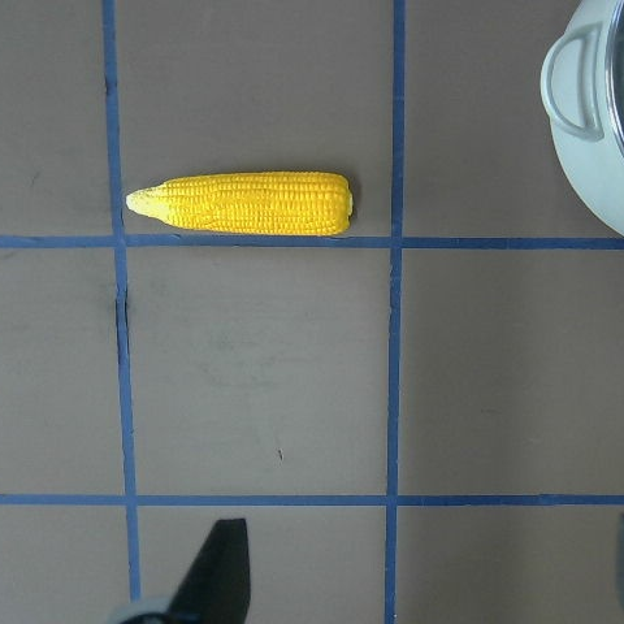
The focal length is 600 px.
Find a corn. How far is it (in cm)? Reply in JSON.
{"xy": [271, 202], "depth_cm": 47.5}
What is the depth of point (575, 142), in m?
0.443
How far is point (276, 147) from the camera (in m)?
0.514
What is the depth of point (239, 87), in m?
0.507
